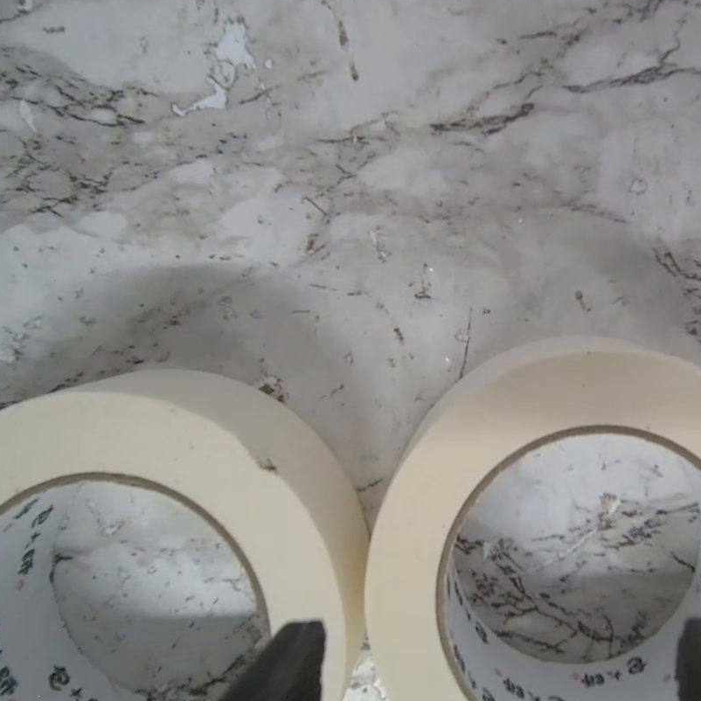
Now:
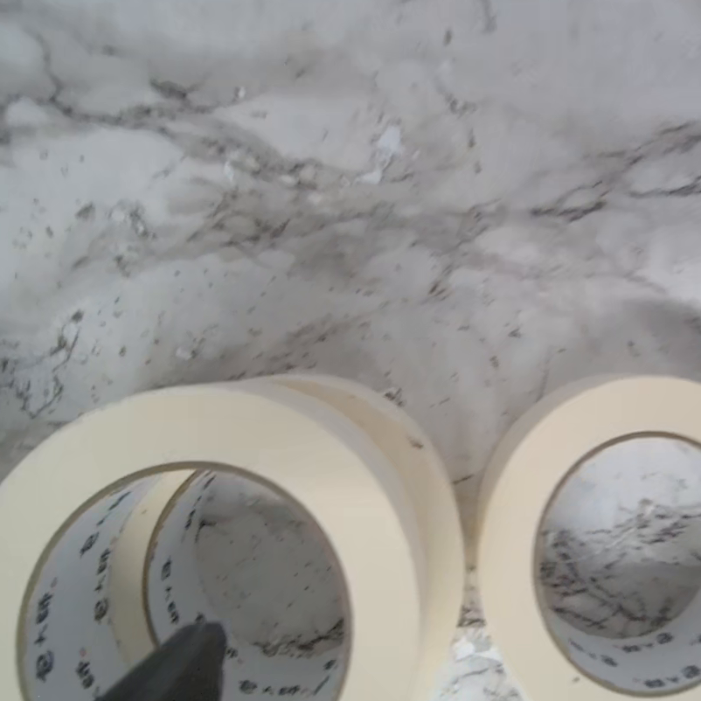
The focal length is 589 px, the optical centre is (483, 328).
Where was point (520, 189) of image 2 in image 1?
[415, 97]
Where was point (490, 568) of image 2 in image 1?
[380, 617]
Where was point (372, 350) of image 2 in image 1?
[239, 332]
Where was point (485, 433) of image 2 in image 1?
[394, 425]
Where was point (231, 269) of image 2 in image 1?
[47, 243]
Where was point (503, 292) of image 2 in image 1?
[402, 241]
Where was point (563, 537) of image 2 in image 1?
[503, 547]
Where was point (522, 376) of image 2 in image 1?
[436, 349]
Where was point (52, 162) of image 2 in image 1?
out of view
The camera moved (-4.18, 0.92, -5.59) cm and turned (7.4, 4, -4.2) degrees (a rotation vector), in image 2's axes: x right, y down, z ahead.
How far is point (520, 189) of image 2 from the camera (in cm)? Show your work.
Match in image 1: (415, 97)
Lens distortion: small, but non-square pixels can throw off triangulation
Depth by eye ≈ 22.9 cm
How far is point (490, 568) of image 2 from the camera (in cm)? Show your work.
Match in image 1: (380, 617)
Lens distortion: small, but non-square pixels can throw off triangulation
Depth by eye ≈ 18.6 cm
